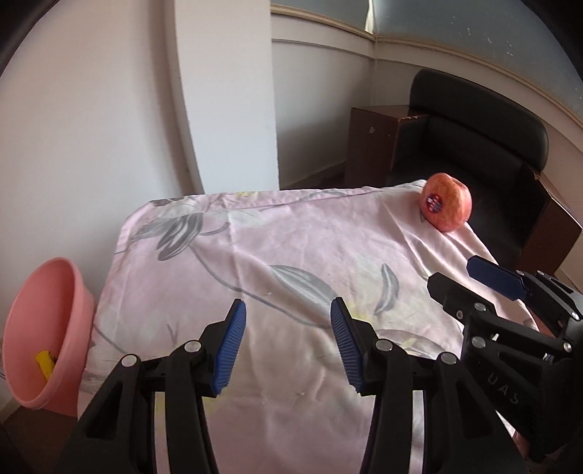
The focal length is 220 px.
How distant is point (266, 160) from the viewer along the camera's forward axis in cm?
68.1

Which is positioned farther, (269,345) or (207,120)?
(207,120)

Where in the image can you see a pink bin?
(40,335)

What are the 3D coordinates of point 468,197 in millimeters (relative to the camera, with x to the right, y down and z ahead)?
(244, -68, 232)

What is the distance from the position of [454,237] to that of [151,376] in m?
0.349

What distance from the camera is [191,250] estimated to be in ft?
0.825

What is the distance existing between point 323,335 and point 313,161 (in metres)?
1.185

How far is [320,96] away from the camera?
0.968 metres

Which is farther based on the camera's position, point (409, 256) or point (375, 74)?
point (375, 74)

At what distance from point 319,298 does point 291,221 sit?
0.379 feet

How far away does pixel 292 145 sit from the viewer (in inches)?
41.09

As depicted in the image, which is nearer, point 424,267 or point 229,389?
point 229,389

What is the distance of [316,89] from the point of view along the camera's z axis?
0.929 m

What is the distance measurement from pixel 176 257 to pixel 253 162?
0.488 meters

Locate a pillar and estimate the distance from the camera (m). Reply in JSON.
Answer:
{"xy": [226, 95], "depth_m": 0.463}

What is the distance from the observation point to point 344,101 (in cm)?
111.1

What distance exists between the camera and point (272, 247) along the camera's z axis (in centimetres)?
25.3

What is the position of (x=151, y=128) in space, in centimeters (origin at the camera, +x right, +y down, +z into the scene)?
(-37.7, -32.2, 46.1)

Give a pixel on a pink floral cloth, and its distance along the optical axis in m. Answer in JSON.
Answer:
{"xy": [277, 255], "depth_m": 0.245}

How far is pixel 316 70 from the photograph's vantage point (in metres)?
0.845

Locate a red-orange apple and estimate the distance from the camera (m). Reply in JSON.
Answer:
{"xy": [445, 207], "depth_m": 0.237}
